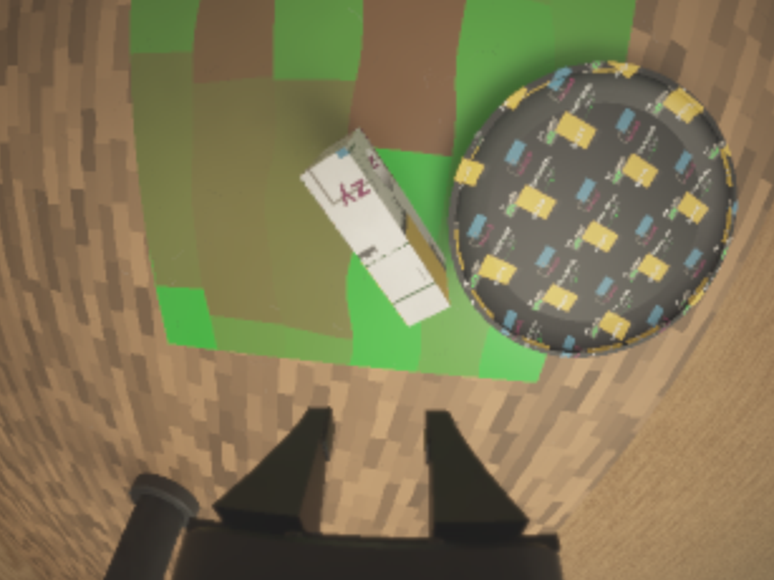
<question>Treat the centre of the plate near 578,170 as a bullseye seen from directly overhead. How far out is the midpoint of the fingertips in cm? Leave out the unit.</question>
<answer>13</answer>
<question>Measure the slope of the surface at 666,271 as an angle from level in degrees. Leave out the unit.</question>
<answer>2</answer>
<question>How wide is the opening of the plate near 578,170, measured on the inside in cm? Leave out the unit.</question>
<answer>19</answer>
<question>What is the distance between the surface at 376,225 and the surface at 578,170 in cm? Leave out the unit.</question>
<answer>13</answer>
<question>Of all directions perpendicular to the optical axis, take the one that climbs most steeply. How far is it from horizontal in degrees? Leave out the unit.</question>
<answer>30</answer>
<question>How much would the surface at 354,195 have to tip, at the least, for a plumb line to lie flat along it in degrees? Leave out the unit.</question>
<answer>89</answer>
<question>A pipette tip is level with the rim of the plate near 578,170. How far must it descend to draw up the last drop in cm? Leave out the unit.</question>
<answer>1</answer>
